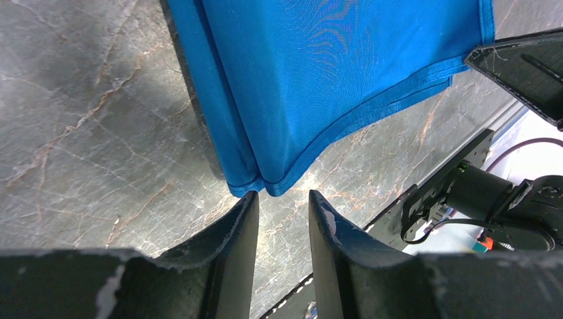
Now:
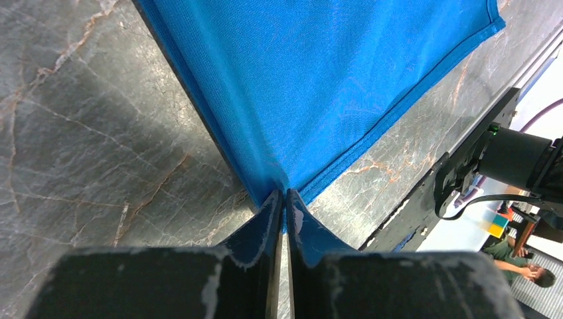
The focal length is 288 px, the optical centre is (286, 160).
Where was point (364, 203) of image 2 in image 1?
hidden
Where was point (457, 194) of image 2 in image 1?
[426, 222]
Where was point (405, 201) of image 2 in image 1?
[370, 225]
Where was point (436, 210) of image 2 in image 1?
[402, 235]
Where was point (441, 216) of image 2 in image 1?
[409, 241]
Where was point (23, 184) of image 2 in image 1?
[46, 201]
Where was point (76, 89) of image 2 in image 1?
[90, 138]
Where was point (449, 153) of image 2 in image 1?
[418, 185]
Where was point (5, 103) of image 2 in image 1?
[42, 148]
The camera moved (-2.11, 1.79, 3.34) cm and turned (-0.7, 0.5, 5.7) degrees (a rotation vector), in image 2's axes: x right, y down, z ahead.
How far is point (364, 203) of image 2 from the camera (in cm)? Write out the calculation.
Same point in image 1: hidden, so can't triangulate
Depth by eye ≈ 22.4 cm
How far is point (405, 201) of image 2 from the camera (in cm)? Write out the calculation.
Same point in image 1: (370, 225)
Lens distortion: small
Corrected for the turn = (370, 225) rotated by (0.7, -0.5, -5.7) degrees = (373, 213)
Parallax in x = 373 - 405 = -32 px
Pixels from centre = 373 - 286 = 87 px
Depth = (focal length · move right - pixels from centre · move ahead) / parallax = (288 · (-2.11) - 87 · 3.34) / (-32) = (-607.68 - 290.58) / (-32) = -898.26 / (-32) = 28.1 cm
